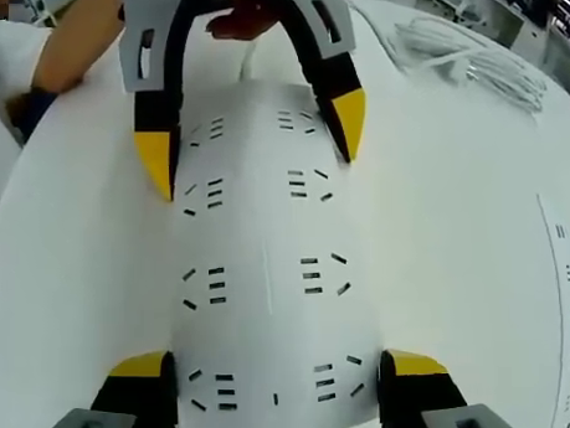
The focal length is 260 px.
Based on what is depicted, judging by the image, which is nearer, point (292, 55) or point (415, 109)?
point (415, 109)

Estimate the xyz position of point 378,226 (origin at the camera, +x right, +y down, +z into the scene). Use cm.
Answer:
(5.6, 0.7, 15.1)

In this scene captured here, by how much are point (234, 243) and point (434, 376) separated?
99mm

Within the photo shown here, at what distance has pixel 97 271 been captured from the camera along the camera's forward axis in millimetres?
138

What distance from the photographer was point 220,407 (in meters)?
0.082

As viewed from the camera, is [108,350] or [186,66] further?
[186,66]

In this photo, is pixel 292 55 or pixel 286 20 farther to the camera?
pixel 292 55

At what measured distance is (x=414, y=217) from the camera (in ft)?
0.504

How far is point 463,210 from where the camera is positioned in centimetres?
15.7

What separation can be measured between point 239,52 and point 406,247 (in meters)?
0.247

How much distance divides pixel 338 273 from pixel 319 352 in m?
0.036

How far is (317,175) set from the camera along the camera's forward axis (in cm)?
13.5

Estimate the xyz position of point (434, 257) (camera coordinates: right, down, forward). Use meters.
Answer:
(0.092, 0.025, 0.142)

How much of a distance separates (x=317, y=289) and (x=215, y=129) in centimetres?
10.8

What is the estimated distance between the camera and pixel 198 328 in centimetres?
9.9

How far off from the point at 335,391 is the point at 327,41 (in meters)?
0.167

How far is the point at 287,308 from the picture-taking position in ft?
0.327

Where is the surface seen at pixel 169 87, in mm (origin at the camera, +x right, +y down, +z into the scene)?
(-59, -68, 117)

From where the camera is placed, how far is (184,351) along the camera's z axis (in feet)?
0.315

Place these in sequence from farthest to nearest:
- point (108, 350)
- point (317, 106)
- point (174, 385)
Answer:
point (317, 106)
point (108, 350)
point (174, 385)

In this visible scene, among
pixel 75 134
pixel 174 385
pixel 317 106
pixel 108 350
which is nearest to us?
pixel 174 385

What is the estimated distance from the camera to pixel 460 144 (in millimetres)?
185

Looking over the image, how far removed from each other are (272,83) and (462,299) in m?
0.187
